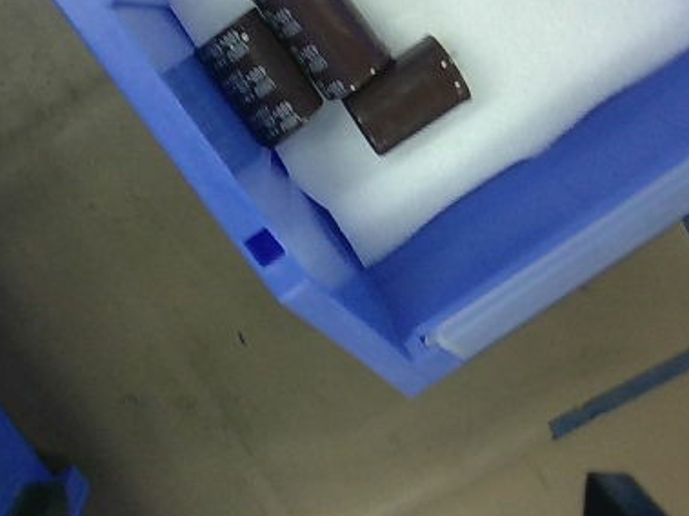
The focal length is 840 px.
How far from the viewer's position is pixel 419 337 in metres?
0.289

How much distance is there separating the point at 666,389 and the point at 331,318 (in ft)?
0.749

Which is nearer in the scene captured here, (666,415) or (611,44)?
(611,44)

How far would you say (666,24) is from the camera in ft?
1.095

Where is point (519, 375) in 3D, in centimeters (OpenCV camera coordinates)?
(8.0, 5.4, 40.6)

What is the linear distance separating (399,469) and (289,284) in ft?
0.676

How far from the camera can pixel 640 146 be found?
0.994 feet

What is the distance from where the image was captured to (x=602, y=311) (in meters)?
0.399

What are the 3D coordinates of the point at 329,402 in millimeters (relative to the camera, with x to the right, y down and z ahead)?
(-7, 68, 403)

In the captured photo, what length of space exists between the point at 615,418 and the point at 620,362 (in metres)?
0.028

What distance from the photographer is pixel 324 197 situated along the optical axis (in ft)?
1.130

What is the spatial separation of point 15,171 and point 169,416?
0.136 metres

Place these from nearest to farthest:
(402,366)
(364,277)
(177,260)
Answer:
(402,366), (364,277), (177,260)

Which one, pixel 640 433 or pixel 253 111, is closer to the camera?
pixel 253 111

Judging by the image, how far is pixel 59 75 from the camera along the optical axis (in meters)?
0.350

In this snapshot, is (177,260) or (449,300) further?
(177,260)

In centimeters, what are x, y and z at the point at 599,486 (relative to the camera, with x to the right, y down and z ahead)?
(4.1, 3.7, 14.6)

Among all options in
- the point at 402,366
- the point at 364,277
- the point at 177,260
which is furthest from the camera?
the point at 177,260

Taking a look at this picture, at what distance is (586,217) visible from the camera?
28.8 cm

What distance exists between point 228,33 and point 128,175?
0.327 feet

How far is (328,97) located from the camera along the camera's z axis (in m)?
0.311

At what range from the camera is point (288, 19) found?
29.6cm

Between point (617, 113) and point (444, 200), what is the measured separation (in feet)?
0.241
